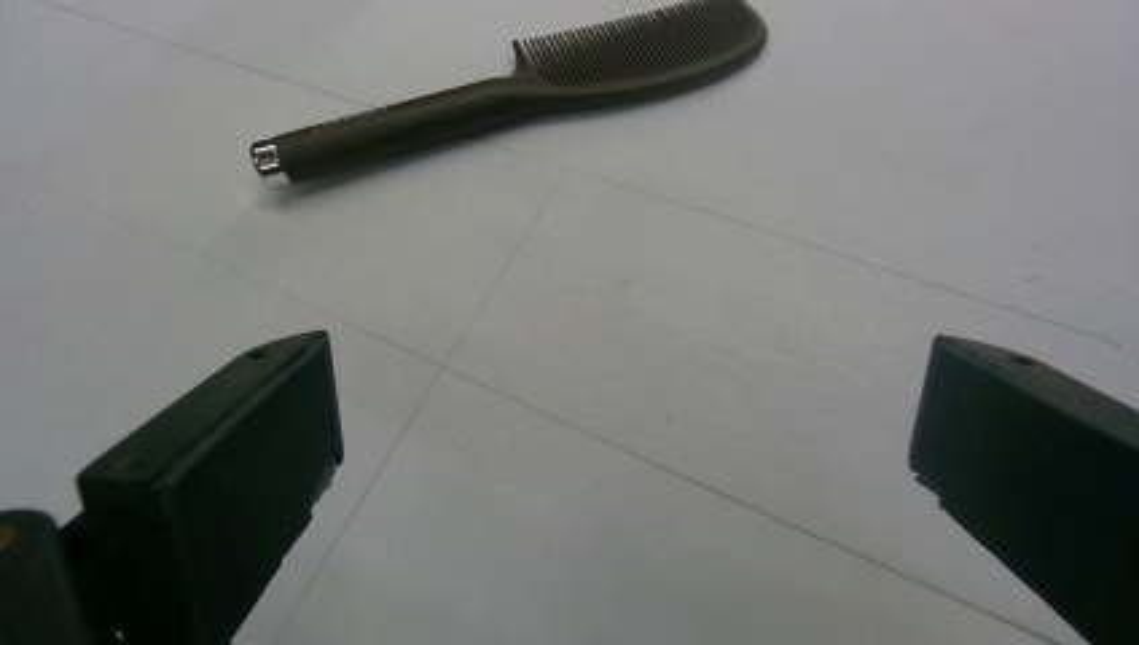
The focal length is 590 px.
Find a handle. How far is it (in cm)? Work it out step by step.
Location: (382, 135)
Edge pixels: (260, 167), (540, 93)
Size in pixels = √((540 − 260)² + (167 − 93)²) = 290 px
Real size ≈ 11.1 cm
Distance from the camera = focal length × real size ÷ size in pixels = 590 × 11.1 ÷ 290 = 22.6 cm
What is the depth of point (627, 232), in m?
0.212
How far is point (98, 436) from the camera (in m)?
0.194
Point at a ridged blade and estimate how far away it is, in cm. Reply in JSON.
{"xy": [635, 47], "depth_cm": 24.7}
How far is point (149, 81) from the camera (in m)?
0.276
